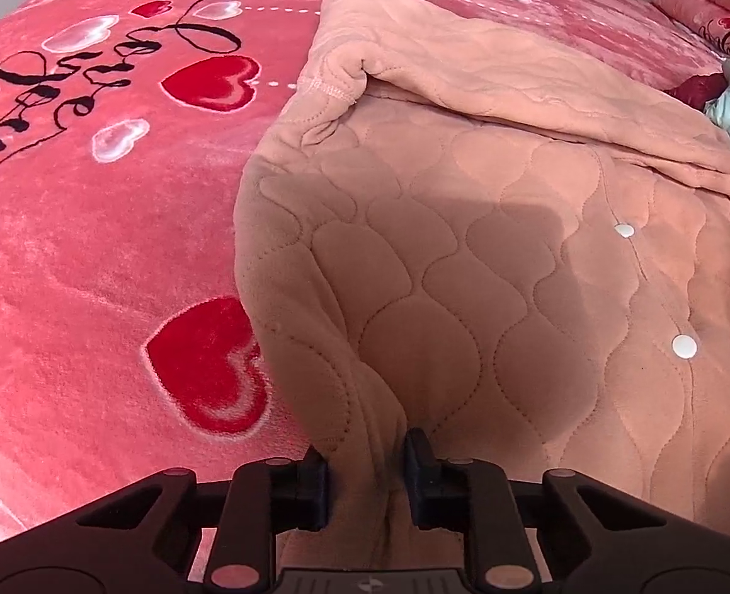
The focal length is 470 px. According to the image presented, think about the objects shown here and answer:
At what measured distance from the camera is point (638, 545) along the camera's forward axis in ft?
0.188

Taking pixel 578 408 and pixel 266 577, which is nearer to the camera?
pixel 266 577

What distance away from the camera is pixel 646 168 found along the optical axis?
25.5cm

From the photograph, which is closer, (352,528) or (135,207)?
(352,528)

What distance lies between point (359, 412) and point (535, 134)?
0.667 ft

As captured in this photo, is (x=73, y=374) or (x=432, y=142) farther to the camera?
(x=432, y=142)

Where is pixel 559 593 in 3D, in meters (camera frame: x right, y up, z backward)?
(0.027, -0.041, -0.052)

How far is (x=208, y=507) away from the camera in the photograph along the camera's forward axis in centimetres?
8.8

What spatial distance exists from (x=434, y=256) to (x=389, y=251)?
0.018 metres

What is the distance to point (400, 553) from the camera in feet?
0.389

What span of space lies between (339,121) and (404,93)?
45 mm

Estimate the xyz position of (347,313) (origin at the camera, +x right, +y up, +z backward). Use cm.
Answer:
(-0.6, -0.5, -16.1)

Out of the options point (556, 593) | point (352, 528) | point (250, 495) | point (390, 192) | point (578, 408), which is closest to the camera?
point (556, 593)

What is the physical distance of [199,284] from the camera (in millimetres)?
185

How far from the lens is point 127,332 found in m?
0.168

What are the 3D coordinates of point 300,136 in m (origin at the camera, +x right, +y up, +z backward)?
(-0.033, 0.081, -0.226)

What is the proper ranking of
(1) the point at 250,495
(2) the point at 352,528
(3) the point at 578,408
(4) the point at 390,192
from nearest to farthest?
1. (1) the point at 250,495
2. (2) the point at 352,528
3. (3) the point at 578,408
4. (4) the point at 390,192

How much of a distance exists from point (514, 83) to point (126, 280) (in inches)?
9.32

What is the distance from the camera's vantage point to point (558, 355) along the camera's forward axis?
0.527 ft

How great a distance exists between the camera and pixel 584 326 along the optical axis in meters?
0.173

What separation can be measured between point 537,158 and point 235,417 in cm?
20.2

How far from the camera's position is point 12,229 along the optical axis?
19.4 centimetres

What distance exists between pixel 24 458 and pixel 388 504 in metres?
0.133
